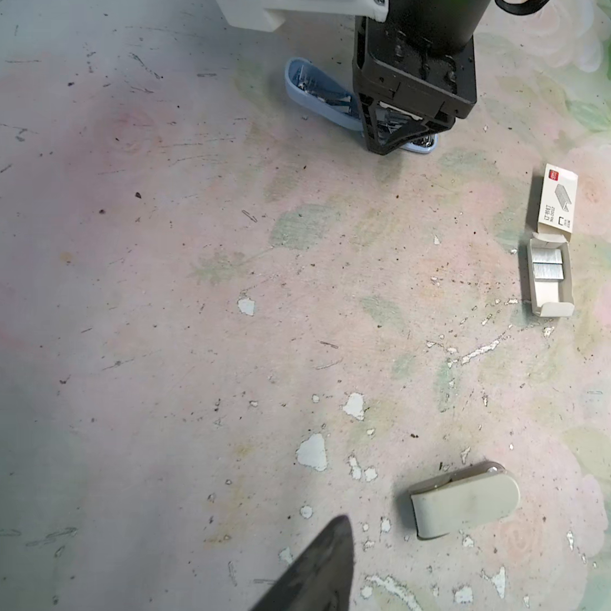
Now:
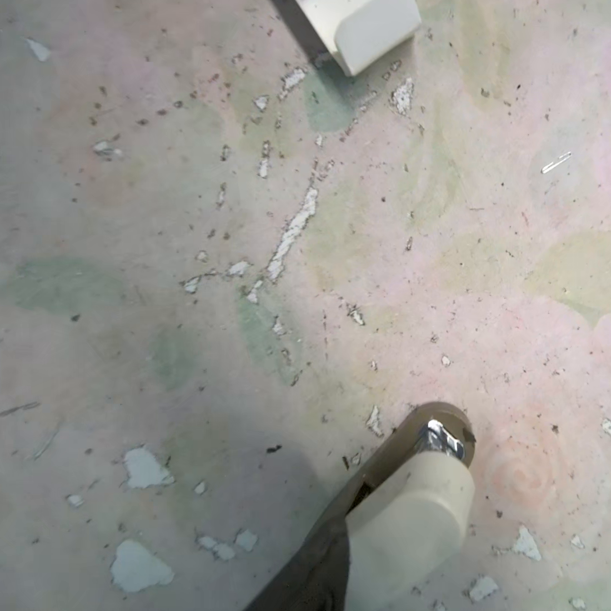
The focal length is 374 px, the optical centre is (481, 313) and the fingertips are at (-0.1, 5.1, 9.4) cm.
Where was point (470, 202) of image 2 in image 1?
[554, 385]
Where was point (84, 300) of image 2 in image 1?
[387, 322]
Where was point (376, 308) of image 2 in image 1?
[494, 402]
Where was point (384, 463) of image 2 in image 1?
[463, 474]
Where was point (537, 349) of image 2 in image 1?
[553, 470]
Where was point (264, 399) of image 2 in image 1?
[425, 410]
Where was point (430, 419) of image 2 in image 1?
[493, 466]
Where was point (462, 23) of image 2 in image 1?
[581, 321]
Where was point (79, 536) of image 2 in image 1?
[302, 416]
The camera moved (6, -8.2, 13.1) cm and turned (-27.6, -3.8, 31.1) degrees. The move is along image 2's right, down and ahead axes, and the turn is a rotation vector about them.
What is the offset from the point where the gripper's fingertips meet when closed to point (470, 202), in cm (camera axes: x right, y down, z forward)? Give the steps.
Same point in image 1: (554, 385)
Lens distortion: small
Without the rotation = (554, 385) rotated by (27.6, 3.8, -31.1) degrees = (562, 150)
Shift in x = 562 - 470 = 92 px
Pixels from centre = 562 - 481 = 81 px
Depth = (focal length × move right - pixels from centre × move ahead) / shift = (374 × 6 - 81 × 13.1) / 92 = (2244 - 1061.1) / 92 = 1182.9 / 92 = 12.9 cm
Right of the camera ≈ -0.4 cm
Down from the camera ≈ -3.5 cm
From the fingertips = (right, down, depth) - fingertips = (-0.4, -3.5, 12.9) - (-0.1, 5.1, 9.4) = (-0.3, -8.6, 3.5) cm
Would the fingertips close on that exact spot? no
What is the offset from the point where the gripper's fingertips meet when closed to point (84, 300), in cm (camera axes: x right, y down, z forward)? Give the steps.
Same point in image 1: (387, 322)
Lens distortion: small
Without the rotation = (387, 322) rotated by (27.6, 3.8, -31.1) degrees = (375, 187)
Shift in x = 375 - 84 = 291 px
Pixels from centre = 375 - 481 = -106 px
Depth = (focal length × move right - pixels from centre × move ahead) / shift = (374 × 6 - (-106) × 13.1) / 291 = (2244 - (-1388.6)) / 291 = 3632.6 / 291 = 12.5 cm
Right of the camera = (x - centre x) × depth / focal length = (84 - 481) × 12.5 / 374 = -13.3 cm
Down from the camera = (y - centre y) × depth / focal length = (300 - 313) × 12.5 / 374 = -0.4 cm
From the fingertips = (right, down, depth) - fingertips = (-13.3, -0.4, 12.5) - (-0.1, 5.1, 9.4) = (-13.2, -5.5, 3.1) cm
Would the fingertips close on that exact spot? no
